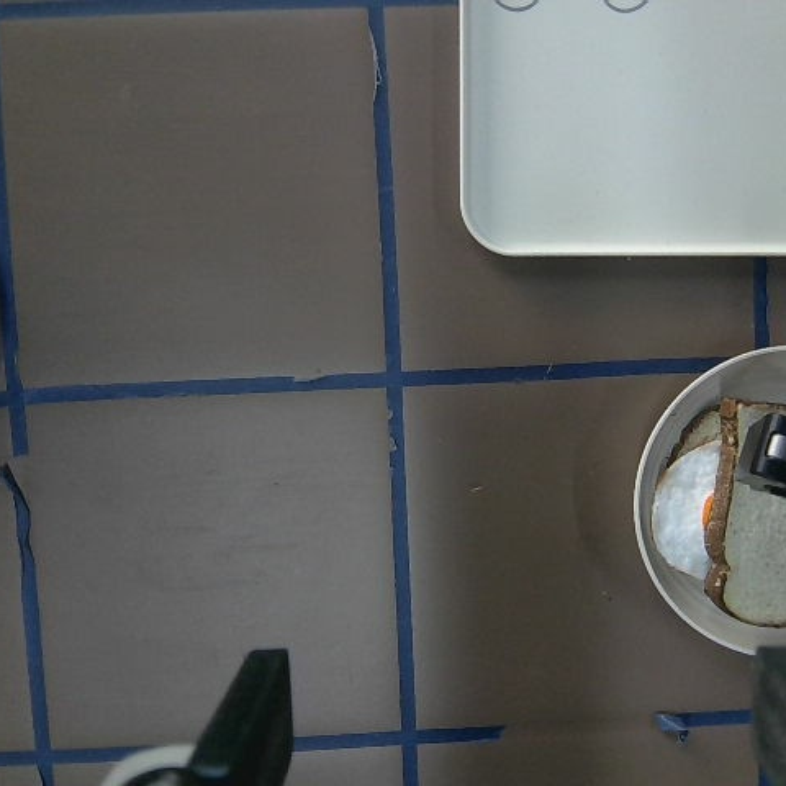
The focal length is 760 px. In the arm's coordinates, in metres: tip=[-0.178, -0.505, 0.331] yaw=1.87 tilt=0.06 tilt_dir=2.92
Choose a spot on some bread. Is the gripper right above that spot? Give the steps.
Bread: pixel (785, 560)
Spot straight below the gripper: (461, 454)
Gap right in the picture ≈ 0.200 m
Gap up in the picture ≈ -0.065 m
Picture right, in the arm's axes = (cos(yaw), sin(yaw)) = (cos(1.87), sin(1.87)) = (-0.295, 0.956)
Picture up, in the arm's axes = (-sin(yaw), cos(yaw)) = (-0.956, -0.295)
Move = gap right × picture right + gap up × picture up = 0.200 × (-0.295, 0.956) + (-0.065) × (-0.956, -0.295) = (0.003, 0.210) m
Goal = tip + move = (-0.178, -0.505) + (0.003, 0.210) = (-0.175, -0.295) m
Length of the move = √(0.003² + 0.210²) = 0.210 m
Lined up (within 0.02 m)? 0.210 ≥ 0.02, so no
